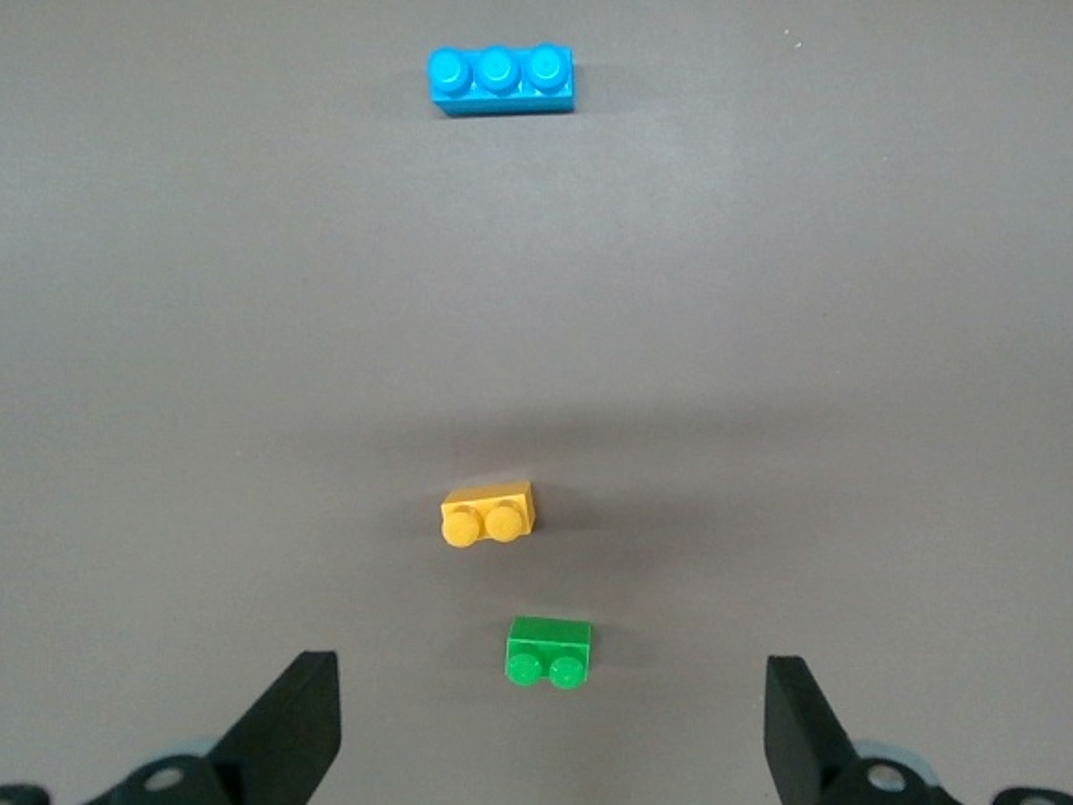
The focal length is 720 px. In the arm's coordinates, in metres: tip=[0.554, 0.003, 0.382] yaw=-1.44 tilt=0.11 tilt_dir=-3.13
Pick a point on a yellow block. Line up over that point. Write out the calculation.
Yellow block: pixel (477, 511)
Spot straight below the gripper: (595, 378)
Offset right in the image ≈ -0.087 m
Offset up in the image ≈ -0.090 m
Image right, in the arm's axes = (cos(yaw), sin(yaw)) = (cos(-1.44), sin(-1.44)) = (0.130, -0.991)
Image up, in the arm's axes = (-sin(yaw), cos(yaw)) = (0.991, 0.130)
Move = offset right * image right + offset up * image up = -0.087 * (0.130, -0.991) + (-0.090) * (0.991, 0.130) = (-0.100, 0.075) m
New position = tip + move = (0.554, 0.003) + (-0.100, 0.075) = (0.454, 0.078) m
Distance to move = sqrt((-0.100)^2 + 0.075^2) = 0.125 m
Lined up to begin with (within 0.02 m)? 0.125 >= 0.02, so no
